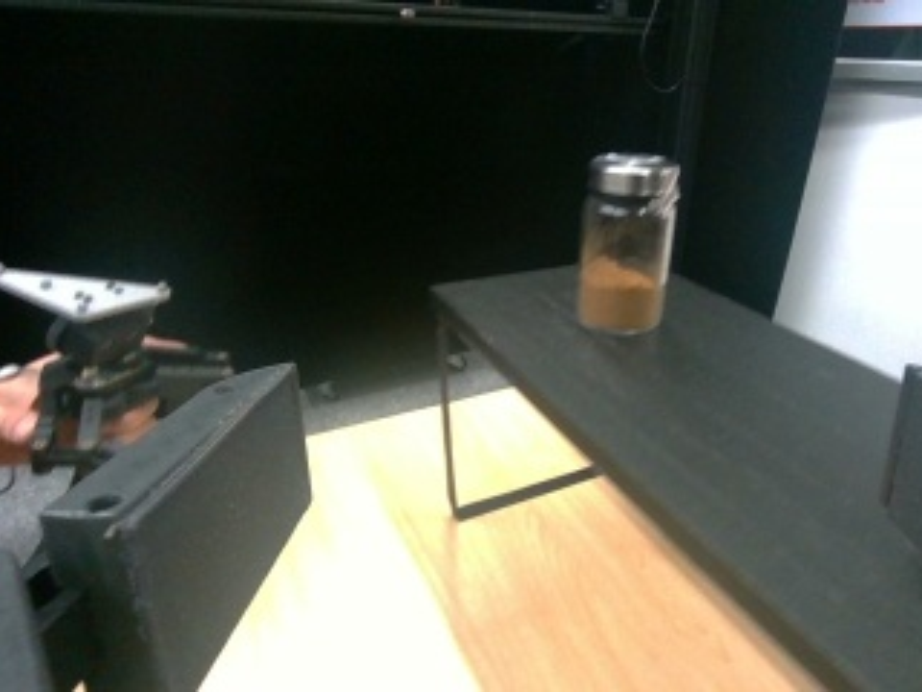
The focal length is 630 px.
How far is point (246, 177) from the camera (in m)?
0.95
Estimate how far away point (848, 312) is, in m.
1.77
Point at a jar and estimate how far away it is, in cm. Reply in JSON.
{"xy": [635, 180], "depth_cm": 36.0}
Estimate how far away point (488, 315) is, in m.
0.42
